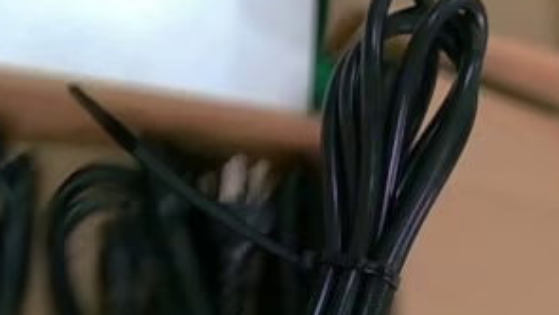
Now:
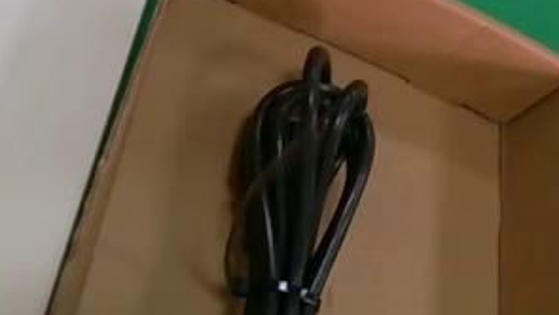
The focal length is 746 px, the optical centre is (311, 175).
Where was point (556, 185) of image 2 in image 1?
out of view
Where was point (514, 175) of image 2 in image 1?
out of view
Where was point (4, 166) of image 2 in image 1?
out of view
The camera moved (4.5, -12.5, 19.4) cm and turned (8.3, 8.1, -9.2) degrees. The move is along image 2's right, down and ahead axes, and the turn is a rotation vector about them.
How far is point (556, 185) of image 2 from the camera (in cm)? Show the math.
Same point in image 1: out of view, so can't triangulate
Depth ≈ 31.9 cm
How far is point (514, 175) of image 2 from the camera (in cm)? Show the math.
Same point in image 1: out of view, so can't triangulate
Depth ≈ 34.3 cm
